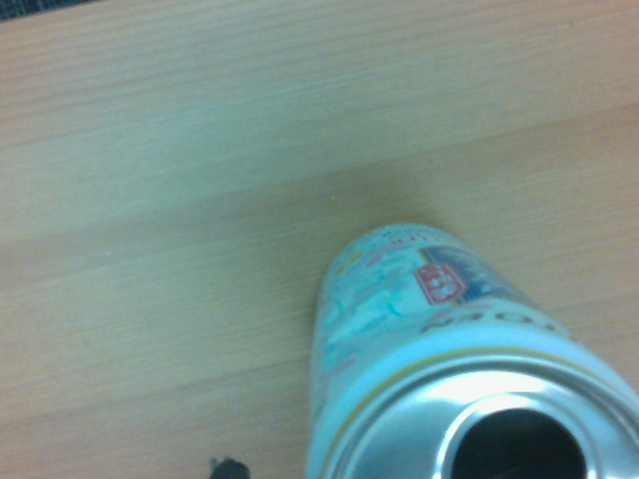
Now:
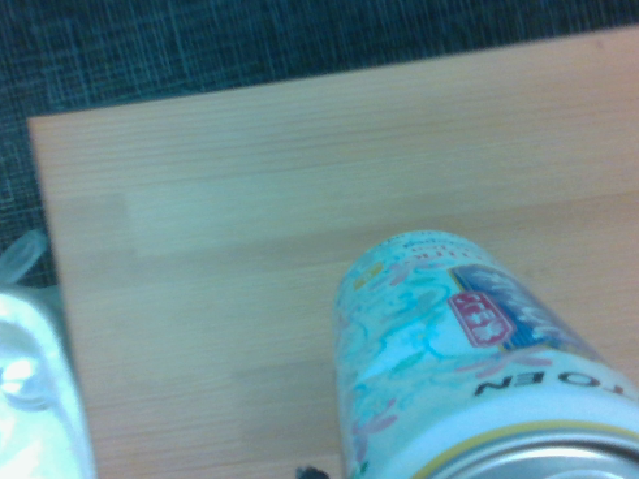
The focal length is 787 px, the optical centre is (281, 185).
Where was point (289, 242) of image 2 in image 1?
[36, 244]
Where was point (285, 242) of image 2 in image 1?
[31, 244]
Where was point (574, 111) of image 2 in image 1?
[401, 39]
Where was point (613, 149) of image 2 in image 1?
[457, 87]
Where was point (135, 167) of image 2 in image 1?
out of view
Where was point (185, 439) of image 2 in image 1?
out of view
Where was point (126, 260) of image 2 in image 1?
out of view
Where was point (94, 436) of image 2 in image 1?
out of view
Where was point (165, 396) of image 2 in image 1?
out of view
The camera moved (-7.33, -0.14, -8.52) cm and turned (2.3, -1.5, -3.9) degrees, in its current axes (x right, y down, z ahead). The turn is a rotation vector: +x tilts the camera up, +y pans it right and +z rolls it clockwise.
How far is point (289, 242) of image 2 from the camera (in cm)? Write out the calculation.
In image 1: (36, 244)
Lens distortion: small
With the camera's turn undone = (36, 244) rotated by (-2.3, 1.5, 3.9) degrees = (53, 259)
Disparity in x = 53 - 289 = -236 px
Pixels from centre = 53 - 281 = -228 px
Depth = (focal length * move right - pixels from centre * move ahead) / disparity = (787 * (-7.33) - (-228) * (-8.52)) / (-236) = (-5768.71 - 1942.56) / (-236) = -7711.27 / (-236) = 32.7 cm
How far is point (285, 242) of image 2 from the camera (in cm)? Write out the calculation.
In image 1: (31, 244)
Lens distortion: small
With the camera's turn undone = (31, 244) rotated by (-2.3, 1.5, 3.9) degrees = (48, 259)
Disparity in x = 48 - 285 = -237 px
Pixels from centre = 48 - 281 = -233 px
Depth = (focal length * move right - pixels from centre * move ahead) / disparity = (787 * (-7.33) - (-233) * (-8.52)) / (-237) = (-5768.71 - 1985.16) / (-237) = -7753.87 / (-237) = 32.7 cm
